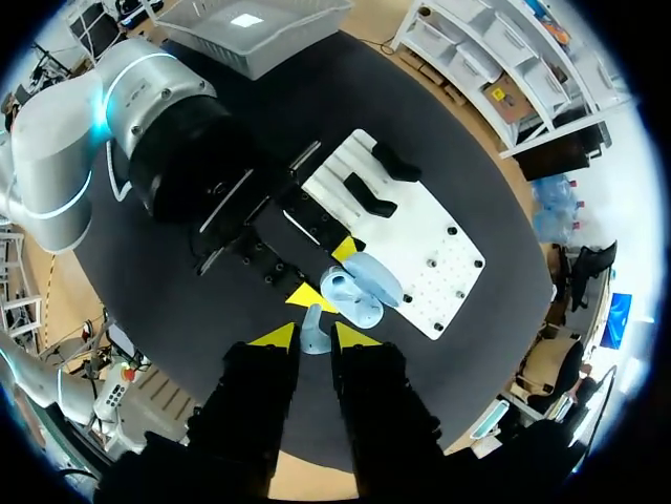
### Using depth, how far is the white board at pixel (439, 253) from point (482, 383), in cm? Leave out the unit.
34.5

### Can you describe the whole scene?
Two grippers with yellow tips are working around an open pale blue case on a dark table, next to a white board with black fittings. A white and black robot arm reaches in from the left, and a grey plastic bin sits at the table's far edge. Around the table there are white shelves with bins, large water bottles and some chairs.

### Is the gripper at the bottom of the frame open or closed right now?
It's mostly closed, with its yellow tips on either side of a small pale blue piece.

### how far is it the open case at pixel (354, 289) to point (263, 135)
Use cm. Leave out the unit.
23.7

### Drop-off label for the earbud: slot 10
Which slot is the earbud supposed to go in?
Slot 10

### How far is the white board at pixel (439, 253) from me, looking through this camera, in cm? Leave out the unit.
28.7

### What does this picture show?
A wrist-camera view of a gripper holding a small pale blue piece near an open pale blue case, with another robot arm's gripper beside it on a dark table.

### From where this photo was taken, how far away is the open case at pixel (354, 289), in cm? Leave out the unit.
14.3

